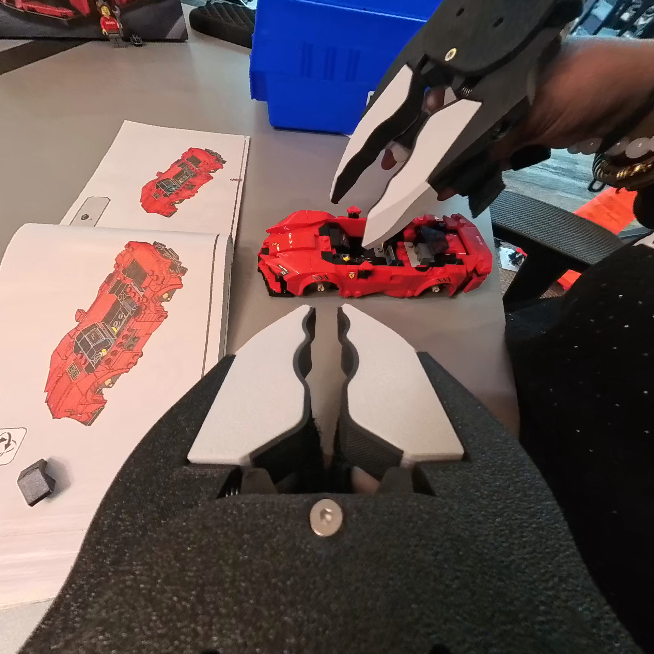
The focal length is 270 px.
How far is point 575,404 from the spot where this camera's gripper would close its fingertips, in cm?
15.0

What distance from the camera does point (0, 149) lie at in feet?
0.791

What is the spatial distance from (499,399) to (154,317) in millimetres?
224

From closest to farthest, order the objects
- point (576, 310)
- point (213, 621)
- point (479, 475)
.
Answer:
point (213, 621), point (479, 475), point (576, 310)

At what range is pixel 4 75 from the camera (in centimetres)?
30.8

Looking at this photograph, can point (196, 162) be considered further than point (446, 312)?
Yes

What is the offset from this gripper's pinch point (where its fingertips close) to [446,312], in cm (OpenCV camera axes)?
(9.3, -0.3, 6.9)

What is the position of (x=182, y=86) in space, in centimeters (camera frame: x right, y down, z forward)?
(-18.6, -31.0, 35.4)

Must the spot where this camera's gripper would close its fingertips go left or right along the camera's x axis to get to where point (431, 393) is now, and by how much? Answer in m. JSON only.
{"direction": "right", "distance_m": 0.031}

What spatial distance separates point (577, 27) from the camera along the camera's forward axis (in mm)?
2305

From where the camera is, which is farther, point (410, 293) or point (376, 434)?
point (410, 293)

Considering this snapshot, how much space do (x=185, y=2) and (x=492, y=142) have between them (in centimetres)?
366.6

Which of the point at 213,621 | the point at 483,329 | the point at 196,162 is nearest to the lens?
the point at 213,621

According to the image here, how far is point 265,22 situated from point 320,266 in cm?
24.2

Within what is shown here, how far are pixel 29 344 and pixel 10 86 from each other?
35.5 centimetres

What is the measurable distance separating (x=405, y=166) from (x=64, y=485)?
0.783 feet

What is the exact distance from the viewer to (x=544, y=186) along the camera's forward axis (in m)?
1.767

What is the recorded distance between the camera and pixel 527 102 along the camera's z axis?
4.92 inches

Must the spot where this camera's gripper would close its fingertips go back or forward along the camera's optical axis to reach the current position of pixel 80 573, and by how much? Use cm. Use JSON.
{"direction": "back", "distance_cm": 9.8}

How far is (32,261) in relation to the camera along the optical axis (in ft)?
0.544

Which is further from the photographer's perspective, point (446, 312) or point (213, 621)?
point (446, 312)

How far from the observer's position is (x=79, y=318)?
15.9cm

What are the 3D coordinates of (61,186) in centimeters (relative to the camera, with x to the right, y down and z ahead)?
(-22.1, -11.7, 22.8)

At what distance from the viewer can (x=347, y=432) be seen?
0.237 ft

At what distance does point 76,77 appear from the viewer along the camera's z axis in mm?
327

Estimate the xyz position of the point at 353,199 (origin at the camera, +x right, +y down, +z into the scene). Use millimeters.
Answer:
(26, -128, 275)
